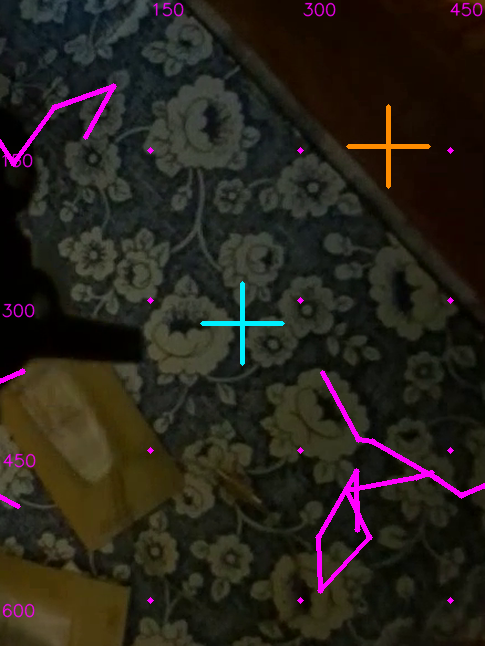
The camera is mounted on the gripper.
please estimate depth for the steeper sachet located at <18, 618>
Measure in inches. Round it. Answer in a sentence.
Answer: I'd say 8 inches.
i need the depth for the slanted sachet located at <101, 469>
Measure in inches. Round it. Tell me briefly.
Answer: Roughly 8 inches.
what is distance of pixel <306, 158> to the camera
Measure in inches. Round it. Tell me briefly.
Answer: Looks like 7 inches.
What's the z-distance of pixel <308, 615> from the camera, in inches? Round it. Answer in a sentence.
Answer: Its depth is about 7 inches.
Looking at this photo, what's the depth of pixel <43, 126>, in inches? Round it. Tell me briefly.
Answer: Close to 8 inches.
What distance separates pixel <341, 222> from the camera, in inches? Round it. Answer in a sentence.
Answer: That's 7 inches.
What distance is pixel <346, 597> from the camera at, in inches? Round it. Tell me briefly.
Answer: 7 inches from the camera.
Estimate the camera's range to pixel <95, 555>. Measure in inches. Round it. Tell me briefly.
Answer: Roughly 8 inches from the viewpoint.
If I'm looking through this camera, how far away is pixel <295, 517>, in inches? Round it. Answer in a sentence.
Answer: I'd say 7 inches.
